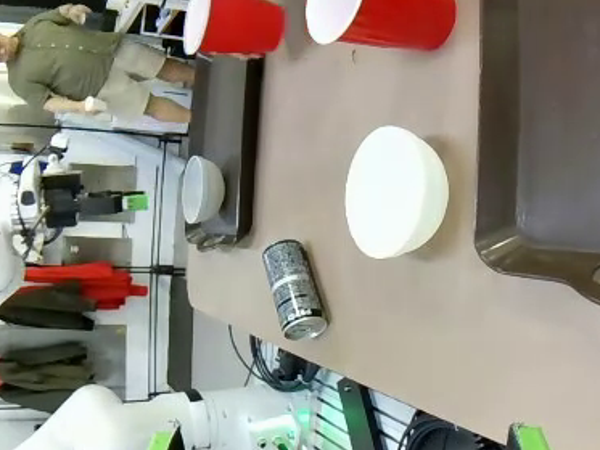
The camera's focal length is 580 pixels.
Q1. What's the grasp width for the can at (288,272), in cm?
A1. The can at (288,272) is approximately 4.9 cm in width.

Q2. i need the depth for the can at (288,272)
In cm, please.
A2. The camera is separated from the can at (288,272) by 66.4 cm.

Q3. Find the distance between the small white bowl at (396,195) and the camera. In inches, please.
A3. Measured from the camera, the small white bowl at (396,195) is 18.4 in away.

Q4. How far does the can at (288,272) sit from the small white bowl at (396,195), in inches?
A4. In the real scene, the small white bowl at (396,195) and the can at (288,272) are separated by 9.1 in, point to point.

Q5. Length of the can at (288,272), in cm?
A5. At its longest, the can at (288,272) measures roughly 11.8 cm.

